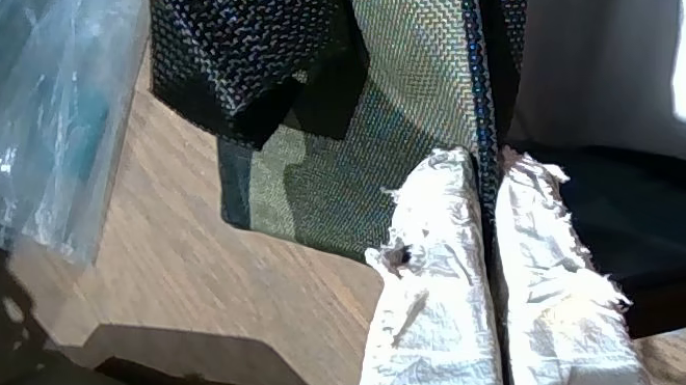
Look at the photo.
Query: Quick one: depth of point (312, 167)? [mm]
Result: Roughly 193 millimeters.
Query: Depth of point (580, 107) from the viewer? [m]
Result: Roughly 0.333 meters.
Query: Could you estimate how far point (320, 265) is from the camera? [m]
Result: Roughly 0.450 meters.
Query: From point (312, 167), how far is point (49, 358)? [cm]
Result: Roughly 54.2 centimeters.
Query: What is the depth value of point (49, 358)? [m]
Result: Roughly 0.642 meters.
